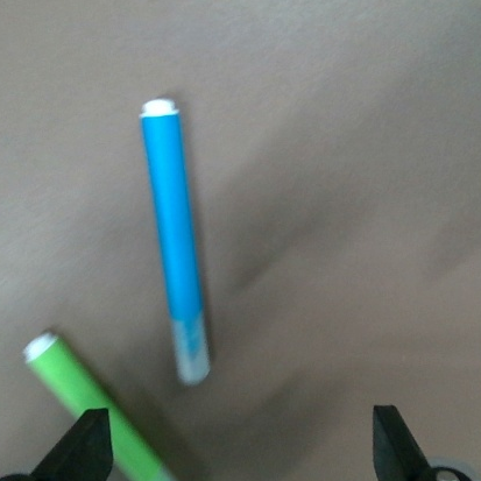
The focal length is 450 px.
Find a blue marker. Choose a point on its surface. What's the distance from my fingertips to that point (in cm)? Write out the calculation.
Where the fingertips would meet: at (242, 415), depth ≈ 16.4 cm
Blue marker: at (161, 121), depth ≈ 18.4 cm
Forward = object depth − fingertip depth = 18.4 − 16.4 = 2.0 cm
Right of the fingertips ≈ -3.4 cm
Down from the fingertips ≈ -11.3 cm
Straight-line distance = √(forward² + right² + down²) = √(2.0² + (-3.4)² + (-11.3)²) = 12.0 cm
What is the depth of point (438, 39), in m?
0.191
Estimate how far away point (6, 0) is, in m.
0.179
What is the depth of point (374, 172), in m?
0.207
